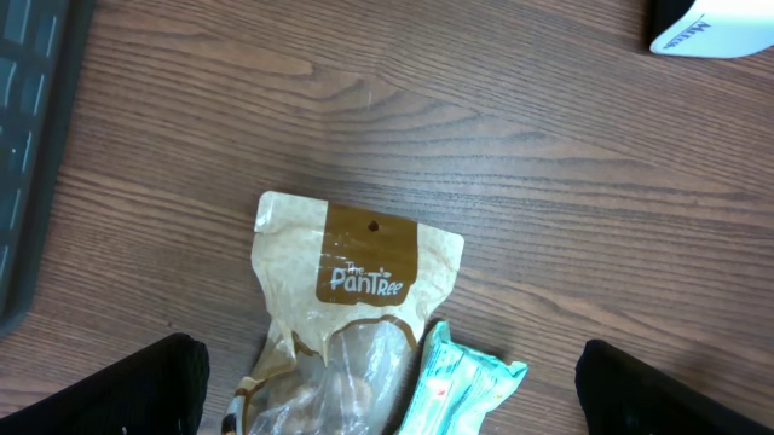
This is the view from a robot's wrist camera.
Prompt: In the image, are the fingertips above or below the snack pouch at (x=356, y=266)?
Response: In the image, the fingertips are below the snack pouch at (x=356, y=266).

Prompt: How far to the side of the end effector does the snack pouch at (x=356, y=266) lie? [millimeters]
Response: Something like 20mm to the left.

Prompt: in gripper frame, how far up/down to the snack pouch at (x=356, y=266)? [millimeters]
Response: It's 66mm down in the gripper's frame.

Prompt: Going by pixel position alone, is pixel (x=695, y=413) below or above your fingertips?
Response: In the picture, pixel (x=695, y=413) is below the fingertips.

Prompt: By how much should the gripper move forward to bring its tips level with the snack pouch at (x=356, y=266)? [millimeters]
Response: Roughly 142mm.

